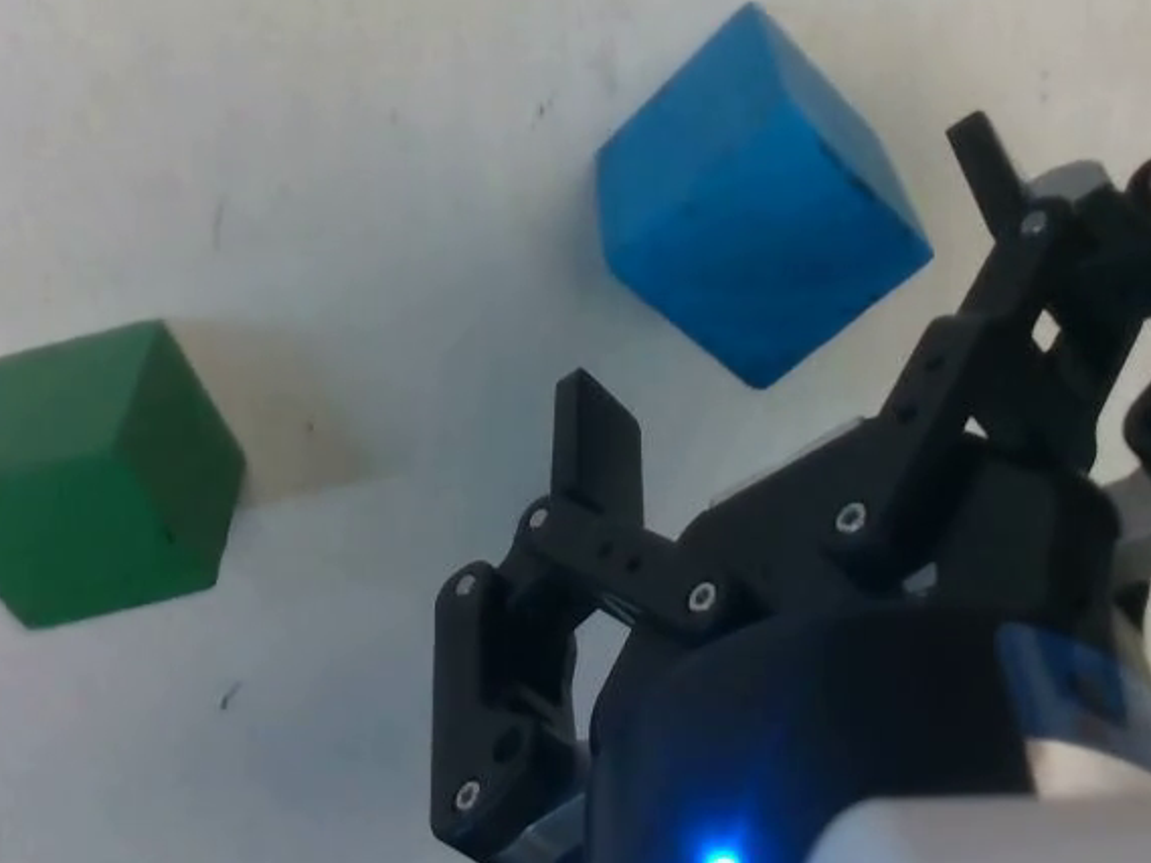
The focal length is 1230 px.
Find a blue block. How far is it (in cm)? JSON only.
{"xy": [757, 188], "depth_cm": 23.7}
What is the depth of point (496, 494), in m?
0.35
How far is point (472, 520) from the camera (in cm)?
35.6
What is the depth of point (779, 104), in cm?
23.0
